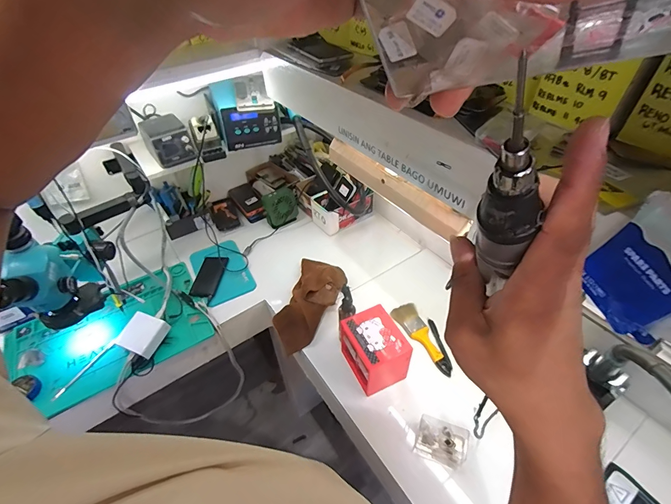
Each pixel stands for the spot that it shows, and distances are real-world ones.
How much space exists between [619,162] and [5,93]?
1.575 ft

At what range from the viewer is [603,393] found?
0.654 metres

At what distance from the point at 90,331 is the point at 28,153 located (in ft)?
2.595

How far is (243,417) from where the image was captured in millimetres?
1373

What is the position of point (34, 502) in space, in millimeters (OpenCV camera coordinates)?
(-150, 124, 172)

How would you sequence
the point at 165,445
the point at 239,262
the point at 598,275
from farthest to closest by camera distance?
1. the point at 239,262
2. the point at 598,275
3. the point at 165,445

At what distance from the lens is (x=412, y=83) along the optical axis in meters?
0.120

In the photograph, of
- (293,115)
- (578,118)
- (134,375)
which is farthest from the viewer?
(293,115)

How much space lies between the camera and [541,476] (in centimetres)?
21.0

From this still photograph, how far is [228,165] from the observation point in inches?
45.72

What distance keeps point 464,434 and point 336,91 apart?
80.8cm

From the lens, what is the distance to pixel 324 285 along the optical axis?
0.877 metres

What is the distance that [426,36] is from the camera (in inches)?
4.13

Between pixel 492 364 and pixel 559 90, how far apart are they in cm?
36.6

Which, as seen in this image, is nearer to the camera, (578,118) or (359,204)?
(578,118)

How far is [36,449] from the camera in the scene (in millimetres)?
196

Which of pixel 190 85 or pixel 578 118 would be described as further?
pixel 190 85

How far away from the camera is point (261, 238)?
3.541ft

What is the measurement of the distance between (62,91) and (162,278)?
2.932 feet

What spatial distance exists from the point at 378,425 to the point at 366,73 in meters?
0.638

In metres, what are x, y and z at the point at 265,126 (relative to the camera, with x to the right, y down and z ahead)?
(-0.180, -0.320, 0.894)

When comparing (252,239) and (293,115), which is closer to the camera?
(293,115)

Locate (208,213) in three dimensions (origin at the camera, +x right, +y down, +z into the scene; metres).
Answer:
(-0.402, -0.121, 1.106)
